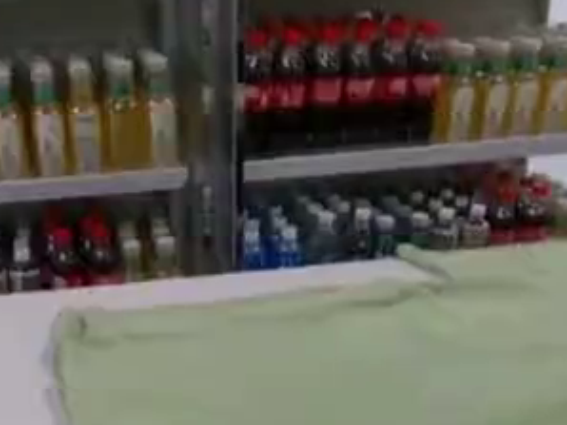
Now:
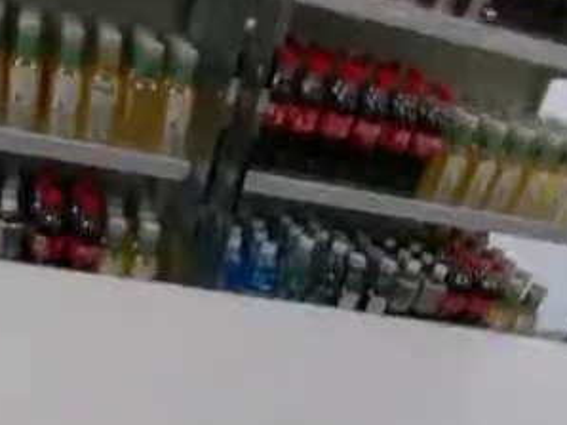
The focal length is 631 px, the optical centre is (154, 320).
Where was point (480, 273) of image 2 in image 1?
[523, 202]
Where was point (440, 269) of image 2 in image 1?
[477, 209]
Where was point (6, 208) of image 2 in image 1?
[20, 258]
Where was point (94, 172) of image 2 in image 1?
[96, 202]
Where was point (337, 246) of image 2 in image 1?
[360, 213]
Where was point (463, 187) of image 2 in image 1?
[478, 119]
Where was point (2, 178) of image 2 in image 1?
[13, 230]
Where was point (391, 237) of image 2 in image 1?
[417, 190]
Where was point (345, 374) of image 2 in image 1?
[344, 331]
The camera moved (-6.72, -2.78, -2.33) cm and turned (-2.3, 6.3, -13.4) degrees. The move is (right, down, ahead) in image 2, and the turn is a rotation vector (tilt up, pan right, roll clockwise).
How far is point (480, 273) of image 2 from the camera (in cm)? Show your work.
Match in image 1: (523, 202)
Lens distortion: small
With the camera's turn undone = (523, 202) rotated by (2.3, -6.3, 13.4) degrees = (456, 260)
Parallax in x = 456 - 480 = -24 px
Pixels from centre = 456 - 154 = 302 px
Depth = (focal length · move right - pixels from centre · move ahead) / parallax = (631 · (-6.72) - 302 · (-2.33)) / (-24) = (-4240.32 - (-703.66)) / (-24) = -3536.66 / (-24) = 147.4 cm
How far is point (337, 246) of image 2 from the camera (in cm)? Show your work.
Match in image 1: (360, 213)
Lens distortion: small
With the camera's turn undone = (360, 213) rotated by (2.3, -6.3, 13.4) degrees = (309, 232)
Parallax in x = 309 - 337 = -28 px
Pixels from centre = 309 - 154 = 155 px
Depth = (focal length · move right - pixels from centre · move ahead) / parallax = (631 · (-6.72) - 155 · (-2.33)) / (-28) = (-4240.32 - (-361.15)) / (-28) = -3879.17 / (-28) = 138.5 cm
